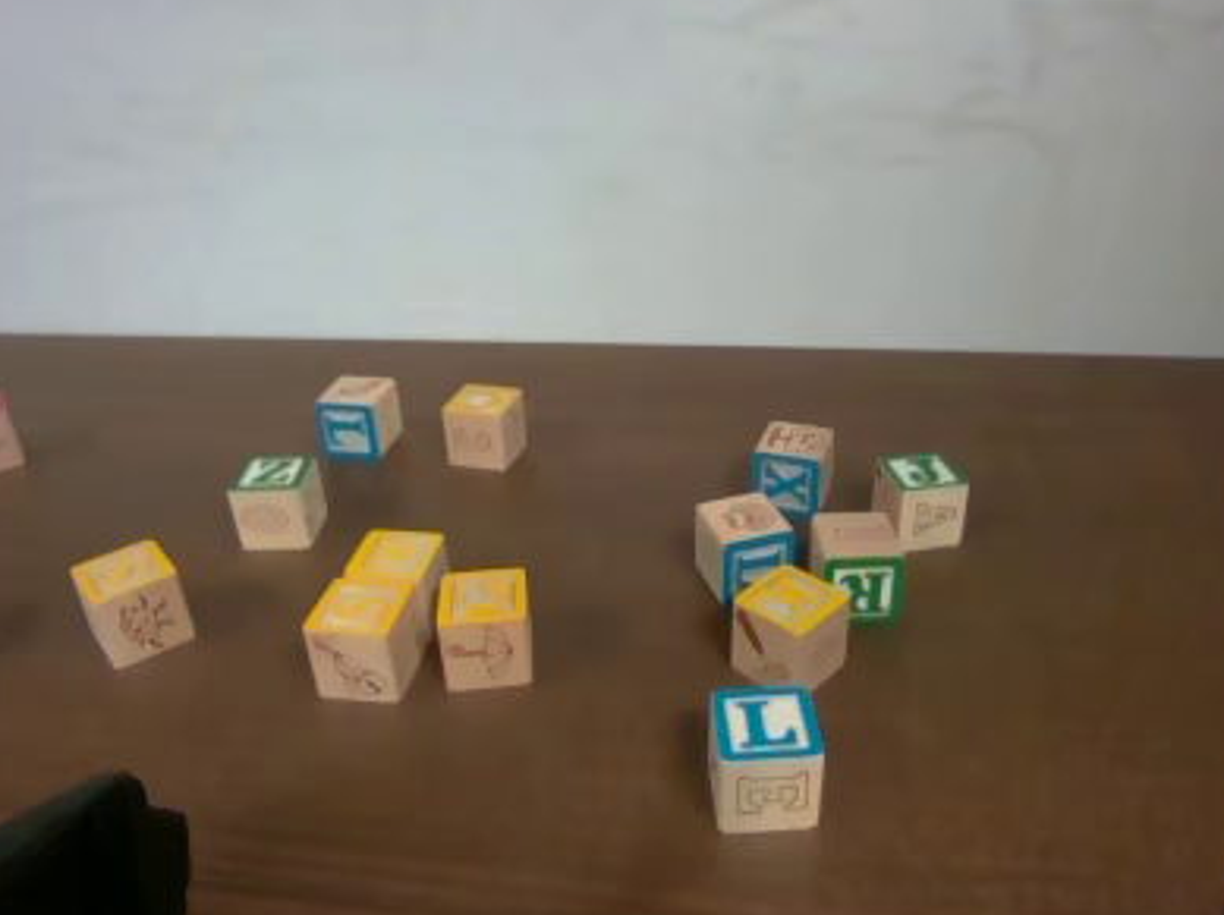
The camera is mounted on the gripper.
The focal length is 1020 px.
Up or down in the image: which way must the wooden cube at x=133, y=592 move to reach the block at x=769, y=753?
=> down
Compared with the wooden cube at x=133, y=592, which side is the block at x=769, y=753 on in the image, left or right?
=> right
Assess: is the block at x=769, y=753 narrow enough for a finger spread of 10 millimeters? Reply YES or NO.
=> NO
